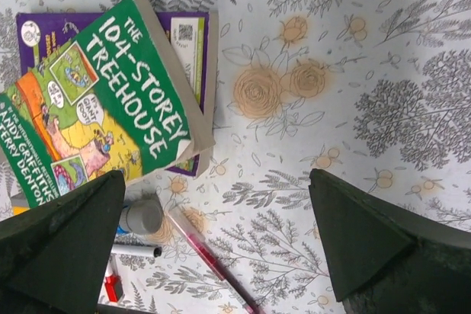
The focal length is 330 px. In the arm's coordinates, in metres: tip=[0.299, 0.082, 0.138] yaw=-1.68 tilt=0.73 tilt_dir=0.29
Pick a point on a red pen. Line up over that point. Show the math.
Red pen: pixel (193, 237)
Spot straight below the gripper: (273, 124)
Offset right in the picture ≈ -0.071 m
Offset up in the picture ≈ -0.111 m
Picture right, in the arm's axes = (cos(yaw), sin(yaw)) = (cos(-1.68), sin(-1.68)) = (-0.109, -0.994)
Picture up, in the arm's axes = (-sin(yaw), cos(yaw)) = (0.994, -0.109)
Move = offset right × picture right + offset up × picture up = -0.071 × (-0.109, -0.994) + (-0.111) × (0.994, -0.109) = (-0.103, 0.083) m
Goal = tip + move = (0.299, 0.082) + (-0.103, 0.083) = (0.196, 0.165) m
Length of the move = √((-0.103)² + 0.083²) = 0.132 m
Lined up to begin with (within 0.02 m)? 0.132 ≥ 0.02, so no
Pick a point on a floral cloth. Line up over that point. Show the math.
Floral cloth: pixel (377, 79)
Spot straight below the gripper: (273, 124)
Offset right in the picture ≈ 0.076 m
Offset up in the picture ≈ 0.038 m
Picture right, in the arm's axes = (cos(yaw), sin(yaw)) = (cos(-1.68), sin(-1.68)) = (-0.109, -0.994)
Picture up, in the arm's axes = (-sin(yaw), cos(yaw)) = (0.994, -0.109)
Move = offset right × picture right + offset up × picture up = 0.076 × (-0.109, -0.994) + 0.038 × (0.994, -0.109) = (0.029, -0.080) m
Goal = tip + move = (0.299, 0.082) + (0.029, -0.080) = (0.328, 0.002) m
Length of the move = √(0.029² + (-0.080)²) = 0.085 m
Lined up to begin with (within 0.02 m)? 0.085 ≥ 0.02, so no
